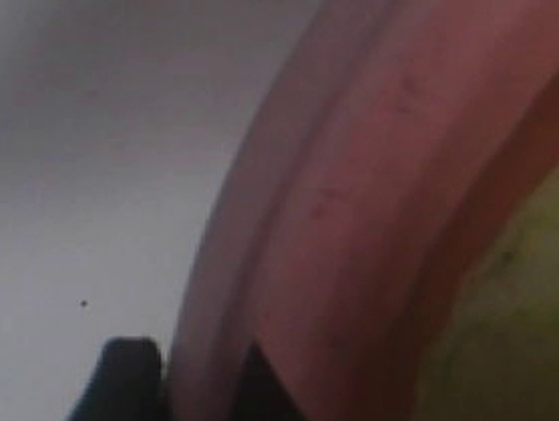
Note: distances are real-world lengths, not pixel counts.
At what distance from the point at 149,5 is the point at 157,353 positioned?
0.408 ft

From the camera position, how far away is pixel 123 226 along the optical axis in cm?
23.7

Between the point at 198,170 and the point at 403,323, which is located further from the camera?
the point at 198,170

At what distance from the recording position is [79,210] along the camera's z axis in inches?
9.08

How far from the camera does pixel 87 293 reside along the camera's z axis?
24.0 centimetres

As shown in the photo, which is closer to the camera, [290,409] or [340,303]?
[290,409]

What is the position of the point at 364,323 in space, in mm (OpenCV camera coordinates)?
(11, 14, 132)

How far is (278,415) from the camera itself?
0.097 meters

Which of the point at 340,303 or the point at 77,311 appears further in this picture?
the point at 77,311

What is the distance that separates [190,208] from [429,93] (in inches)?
5.08

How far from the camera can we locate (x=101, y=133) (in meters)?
0.226

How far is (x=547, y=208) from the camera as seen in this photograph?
128 millimetres

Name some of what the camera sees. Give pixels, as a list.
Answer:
- pink plate (375, 146)

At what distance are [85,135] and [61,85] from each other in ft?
0.044

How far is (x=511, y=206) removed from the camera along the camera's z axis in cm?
13.3

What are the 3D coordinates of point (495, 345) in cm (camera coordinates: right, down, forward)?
(2.6, 1.7, 13.0)

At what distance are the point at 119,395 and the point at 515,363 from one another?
5.4cm

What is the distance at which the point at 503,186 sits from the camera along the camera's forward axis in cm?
13.3
